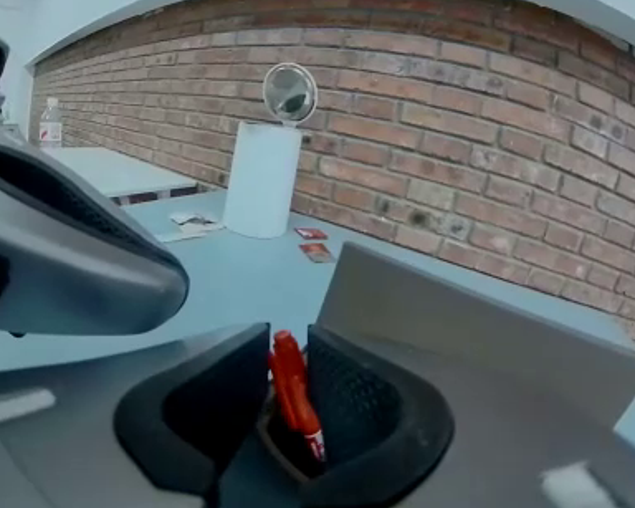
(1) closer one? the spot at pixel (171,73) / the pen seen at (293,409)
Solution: the pen seen at (293,409)
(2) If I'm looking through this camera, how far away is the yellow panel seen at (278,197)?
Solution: not visible
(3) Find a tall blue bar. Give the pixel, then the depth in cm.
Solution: no tall blue bar visible
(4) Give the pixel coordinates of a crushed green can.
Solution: not in this picture
